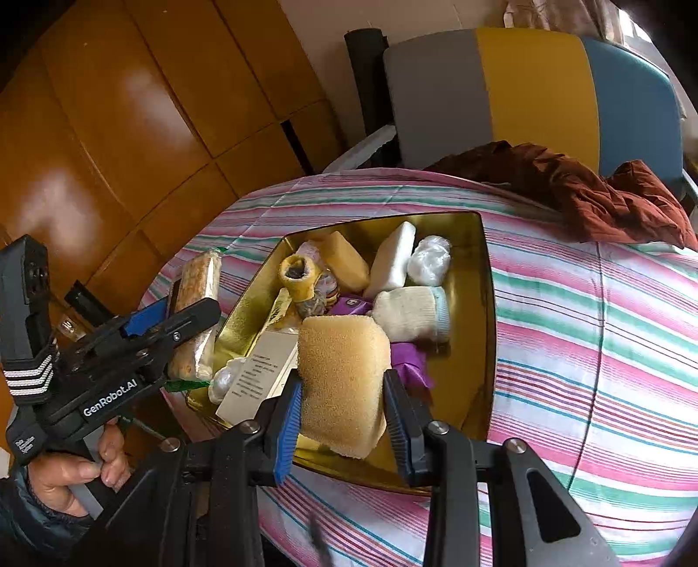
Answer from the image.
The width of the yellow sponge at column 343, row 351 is 1.2 in.
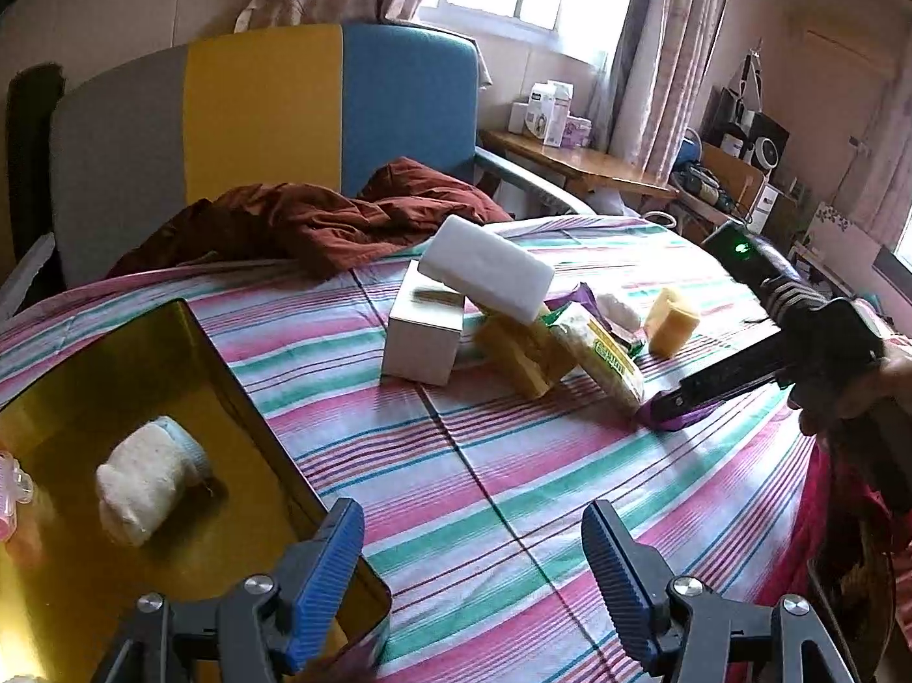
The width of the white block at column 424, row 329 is 1.9 in.
